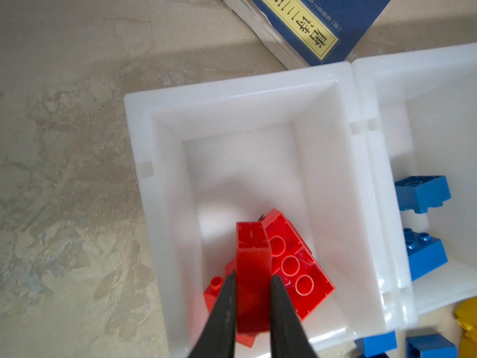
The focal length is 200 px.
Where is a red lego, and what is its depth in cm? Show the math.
Location: (254, 248)
Edges: (236, 277), (270, 277)
Size in pixels = 270 - 236 = 34 px
Physical size ≈ 1.5 cm
Depth = focal length * physical size / size in pixels = 200 * 1.5 / 34 = 8.8 cm
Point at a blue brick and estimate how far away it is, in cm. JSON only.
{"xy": [423, 191], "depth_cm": 16.4}
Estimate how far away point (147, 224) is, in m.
0.096
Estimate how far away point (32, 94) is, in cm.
16.1
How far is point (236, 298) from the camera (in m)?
0.085
